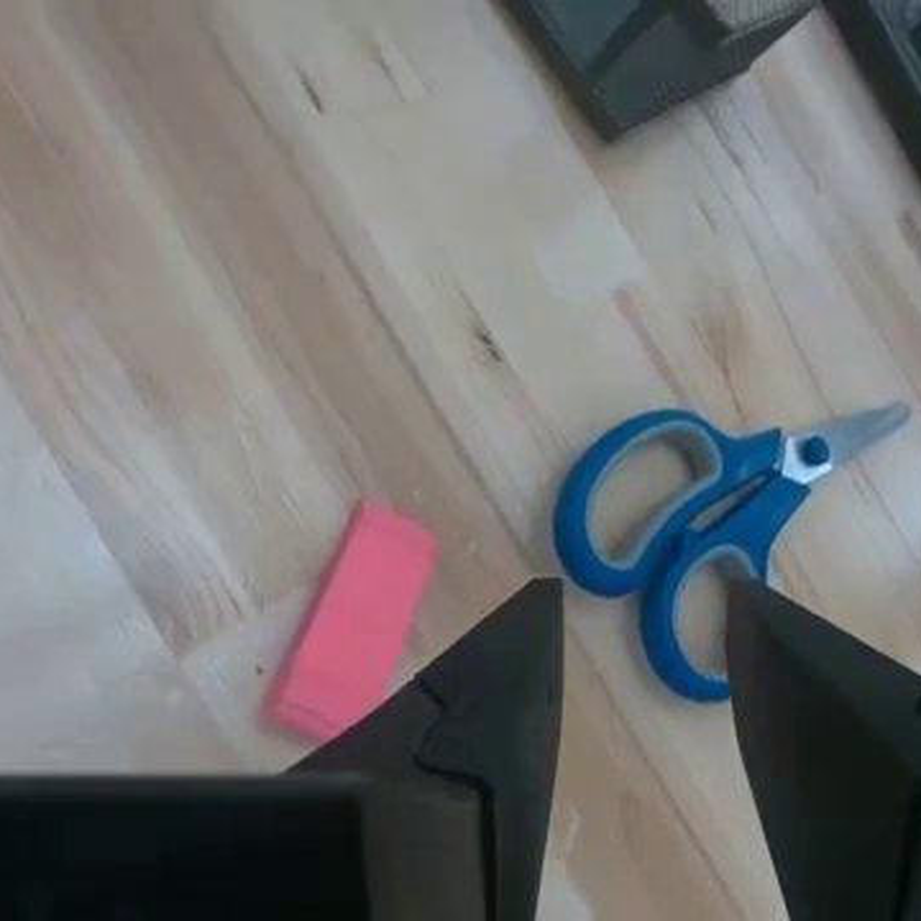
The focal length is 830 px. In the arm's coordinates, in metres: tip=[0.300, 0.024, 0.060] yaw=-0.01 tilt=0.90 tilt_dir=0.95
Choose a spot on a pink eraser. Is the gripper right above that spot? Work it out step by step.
Pink eraser: pixel (328, 689)
Spot straight below the gripper: (397, 656)
Error right in the picture ≈ -0.013 m
Error up in the picture ≈ -0.007 m
Picture right, in the arm's axes = (cos(yaw), sin(yaw)) = (cos(-0.01), sin(-0.01)) = (1.000, -0.010)
Picture up, in the arm's axes = (-sin(yaw), cos(yaw)) = (0.010, 1.000)
Move = error right · picture right + error up · picture up = -0.013 · (1.000, -0.010) + (-0.007) · (0.010, 1.000) = (-0.013, -0.007) m
Goal = tip + move = (0.300, 0.024) + (-0.013, -0.007) = (0.287, 0.017) m
Distance to move = √((-0.013)² + (-0.007)²) = 0.015 m
Lined up (within 0.02 m)? 0.015 < 0.02, so yes
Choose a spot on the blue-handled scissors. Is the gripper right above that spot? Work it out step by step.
Blue-handled scissors: pixel (761, 469)
Spot straight below the gripper: (397, 656)
Error right in the picture ≈ 0.114 m
Error up in the picture ≈ 0.063 m
Picture right, in the arm's axes = (cos(yaw), sin(yaw)) = (cos(-0.01), sin(-0.01)) = (1.000, -0.010)
Picture up, in the arm's axes = (-sin(yaw), cos(yaw)) = (0.010, 1.000)
Move = error right · picture right + error up · picture up = 0.114 · (1.000, -0.010) + 0.063 · (0.010, 1.000) = (0.115, 0.062) m
Goal = tip + move = (0.300, 0.024) + (0.115, 0.062) = (0.415, 0.086) m
Distance to move = √(0.115² + 0.062²) = 0.131 m
Lined up (within 0.02 m)? 0.131 ≥ 0.02, so no
